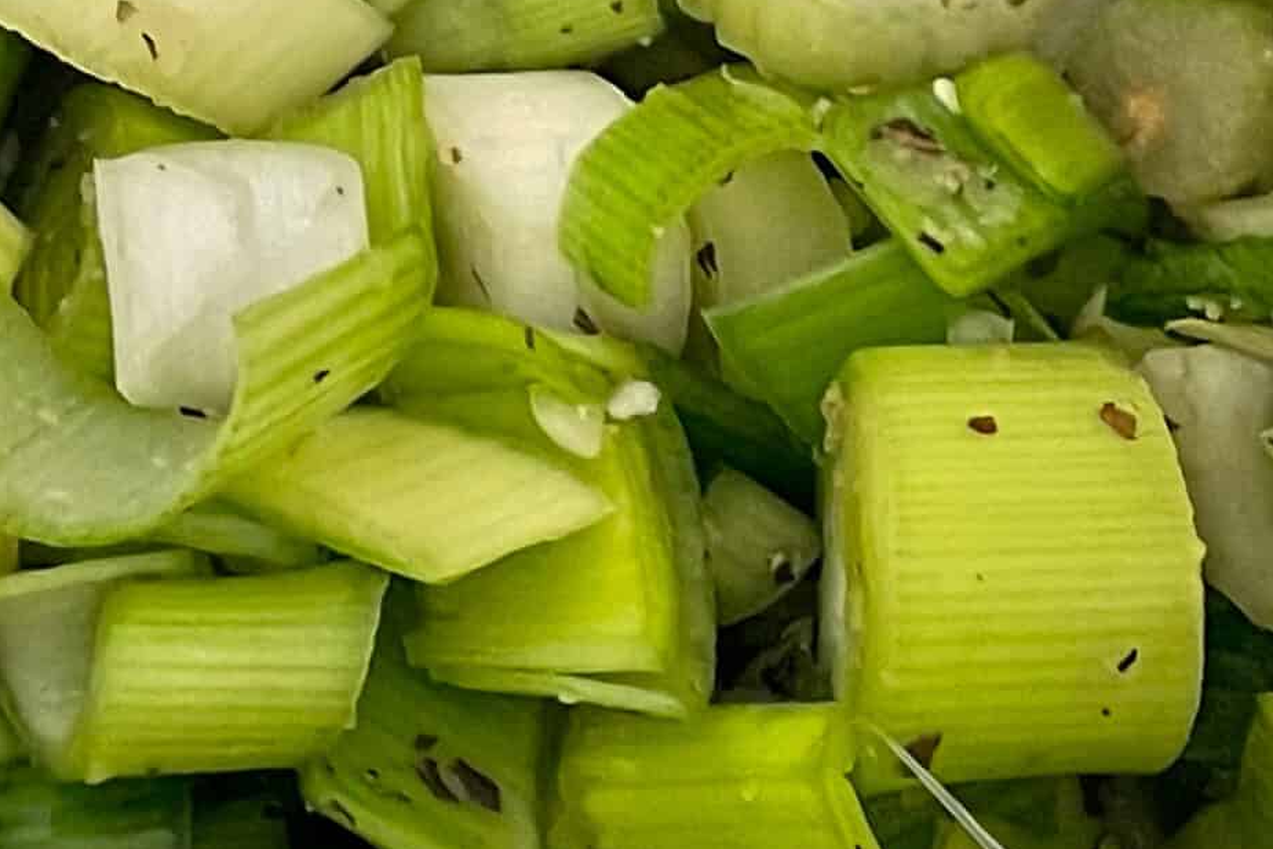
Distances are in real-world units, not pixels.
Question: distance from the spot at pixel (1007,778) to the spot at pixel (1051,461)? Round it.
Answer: 0.02 m

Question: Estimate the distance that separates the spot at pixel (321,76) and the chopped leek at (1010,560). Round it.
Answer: 0.06 m

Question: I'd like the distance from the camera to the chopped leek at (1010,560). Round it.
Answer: 0.30 m

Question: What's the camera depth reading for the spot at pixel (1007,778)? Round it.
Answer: 0.31 m

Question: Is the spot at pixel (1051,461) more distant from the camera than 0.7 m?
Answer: nope

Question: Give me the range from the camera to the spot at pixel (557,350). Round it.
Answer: 0.32 m

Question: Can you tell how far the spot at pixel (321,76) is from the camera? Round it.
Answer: 0.33 m

